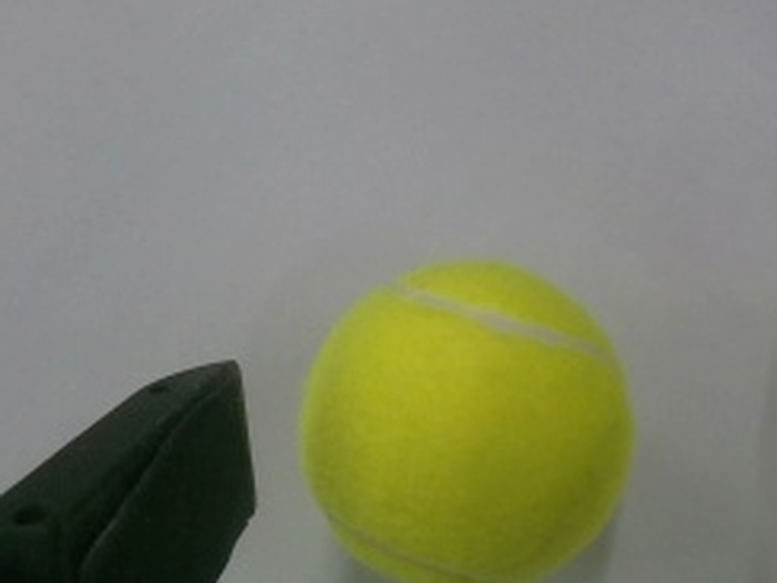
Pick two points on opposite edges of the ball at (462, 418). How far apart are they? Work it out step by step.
Real size ≈ 5.9 cm
Edge pixels: (395, 284), (541, 574)
Size in pixels = √((541 - 395)² + (574 - 284)²) = 325 px
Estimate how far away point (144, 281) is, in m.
0.183
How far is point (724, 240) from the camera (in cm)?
20.8
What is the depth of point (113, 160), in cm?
19.7
